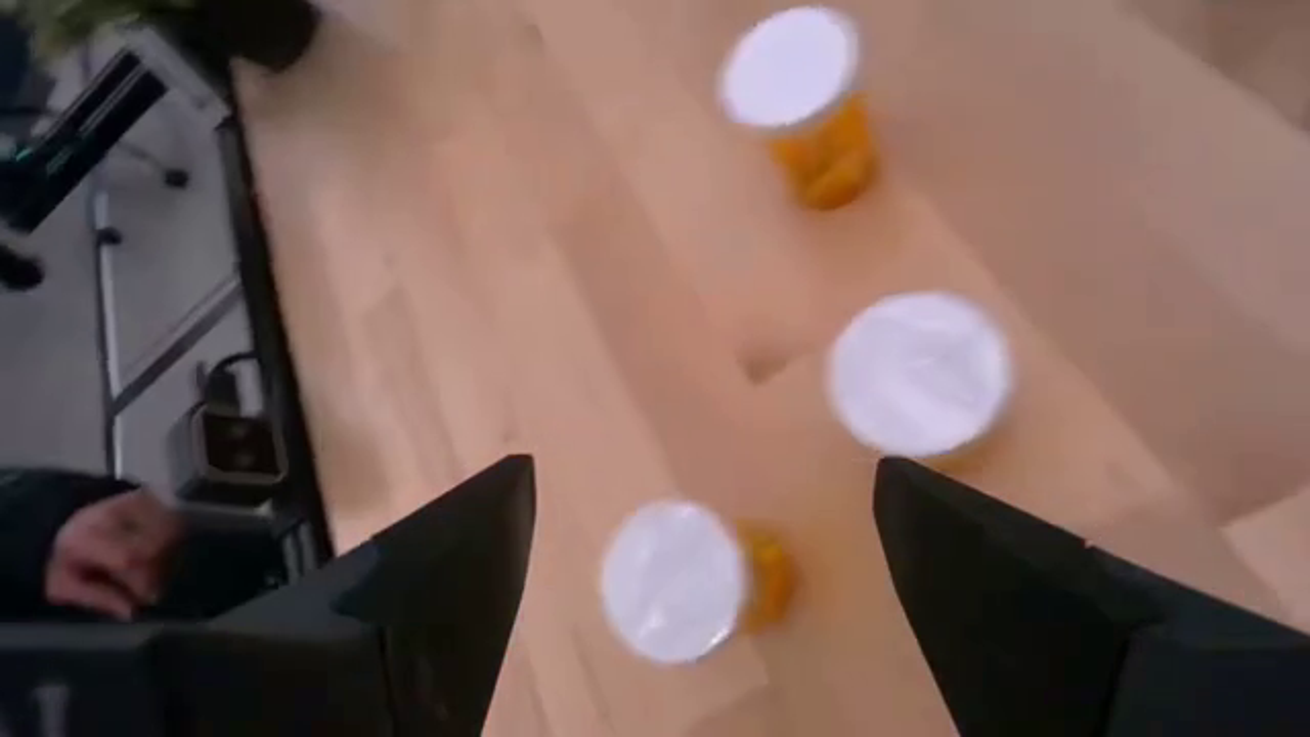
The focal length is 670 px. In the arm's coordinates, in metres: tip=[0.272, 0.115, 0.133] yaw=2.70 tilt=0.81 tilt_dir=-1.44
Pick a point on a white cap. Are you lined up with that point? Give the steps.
White cap: at (676, 580)
Where the gripper would land, going straight down: (894, 530)
Error right in the picture ~ -0.048 m
Error up in the picture ~ -0.016 m
Picture right, in the arm's axes = (cos(yaw), sin(yaw)) = (cos(2.70), sin(2.70)) = (-0.904, 0.427)
Picture up, in the arm's axes = (-sin(yaw), cos(yaw)) = (-0.427, -0.904)
Move = error right * picture right + error up * picture up = -0.048 * (-0.904, 0.427) + (-0.016) * (-0.427, -0.904) = (0.050, -0.006) m
New position = tip + move = (0.272, 0.115) + (0.050, -0.006) = (0.322, 0.109) m
Length of the move = sqrt(0.050**2 + (-0.006)**2) = 0.050 m
Lined up (within 0.02 m)? 0.050 >= 0.02, so no
